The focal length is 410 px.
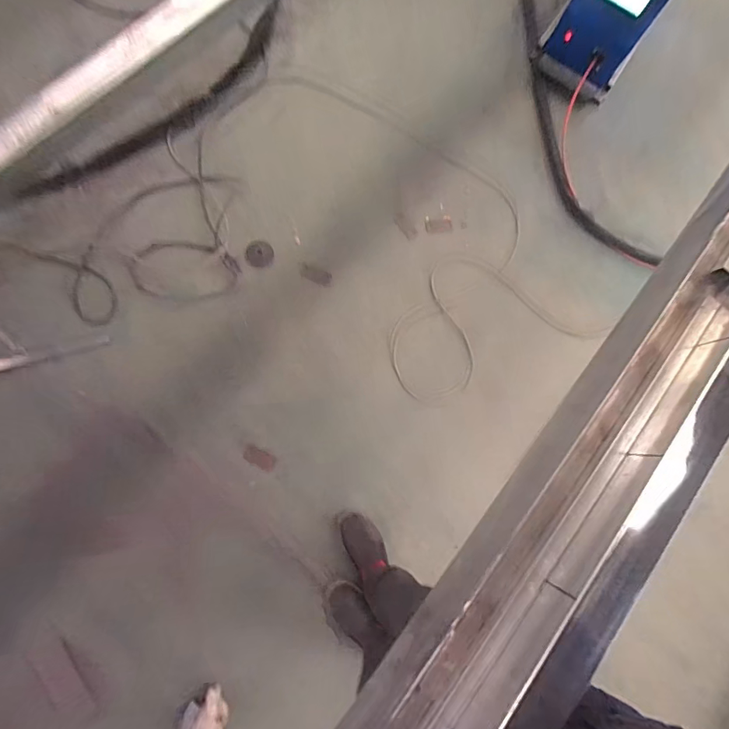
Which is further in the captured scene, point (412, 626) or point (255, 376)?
point (255, 376)

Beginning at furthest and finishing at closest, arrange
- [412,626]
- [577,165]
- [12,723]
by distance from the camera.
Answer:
[577,165] → [12,723] → [412,626]

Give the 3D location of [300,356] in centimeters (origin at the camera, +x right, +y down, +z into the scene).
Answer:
(-19.2, -2.5, 123.0)

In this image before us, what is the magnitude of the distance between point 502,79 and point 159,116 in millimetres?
1141

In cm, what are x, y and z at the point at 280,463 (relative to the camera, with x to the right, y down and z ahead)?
(-24.1, 28.5, 117.4)

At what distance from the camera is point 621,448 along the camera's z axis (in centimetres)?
38.5

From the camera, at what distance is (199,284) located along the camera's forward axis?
120.9 centimetres

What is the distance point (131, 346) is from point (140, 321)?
0.078m

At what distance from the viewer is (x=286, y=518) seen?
1.145m

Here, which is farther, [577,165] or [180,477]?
[577,165]

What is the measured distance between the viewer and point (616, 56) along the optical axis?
1.279 meters

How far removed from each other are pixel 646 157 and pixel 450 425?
112.5 cm

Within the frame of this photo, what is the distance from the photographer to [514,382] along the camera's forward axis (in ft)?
4.235

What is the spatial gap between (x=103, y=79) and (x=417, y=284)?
949mm

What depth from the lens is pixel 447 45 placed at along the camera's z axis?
141.5 cm

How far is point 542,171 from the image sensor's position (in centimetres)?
138.7

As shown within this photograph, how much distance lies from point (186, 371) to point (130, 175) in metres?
0.624

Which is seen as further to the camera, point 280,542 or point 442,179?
point 442,179

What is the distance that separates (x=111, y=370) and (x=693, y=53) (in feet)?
7.598

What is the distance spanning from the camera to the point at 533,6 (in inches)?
58.08

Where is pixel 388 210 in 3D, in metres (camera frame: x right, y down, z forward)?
(0.078, -0.493, 1.315)

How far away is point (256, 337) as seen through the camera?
121.5 centimetres

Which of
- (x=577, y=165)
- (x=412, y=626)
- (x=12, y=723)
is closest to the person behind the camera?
(x=412, y=626)
